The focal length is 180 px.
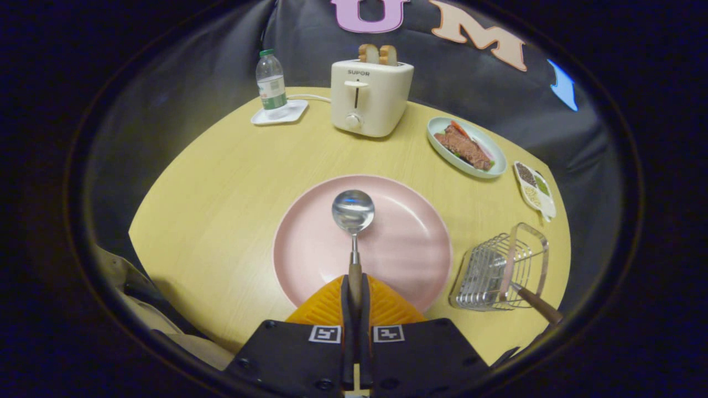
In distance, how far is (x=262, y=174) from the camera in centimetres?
28.0

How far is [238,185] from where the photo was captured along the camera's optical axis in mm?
266

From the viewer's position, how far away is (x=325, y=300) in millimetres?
101

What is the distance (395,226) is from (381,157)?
0.492 feet

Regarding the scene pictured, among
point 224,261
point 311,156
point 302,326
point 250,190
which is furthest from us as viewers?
point 311,156

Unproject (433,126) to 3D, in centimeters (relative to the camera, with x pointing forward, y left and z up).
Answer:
(36.0, -17.8, 21.5)

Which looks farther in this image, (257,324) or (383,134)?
(383,134)

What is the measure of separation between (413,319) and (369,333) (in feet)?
0.090

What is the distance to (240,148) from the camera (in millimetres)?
316

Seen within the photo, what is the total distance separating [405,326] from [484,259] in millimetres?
171

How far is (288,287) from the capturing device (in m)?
0.173

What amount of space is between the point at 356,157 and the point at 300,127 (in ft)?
0.549

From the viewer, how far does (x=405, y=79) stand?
247mm

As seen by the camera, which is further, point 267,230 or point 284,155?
point 284,155

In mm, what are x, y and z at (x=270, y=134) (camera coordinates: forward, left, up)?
(341, 194, 183)

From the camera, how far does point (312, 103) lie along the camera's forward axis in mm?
424

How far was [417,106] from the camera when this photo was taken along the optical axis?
45.0cm
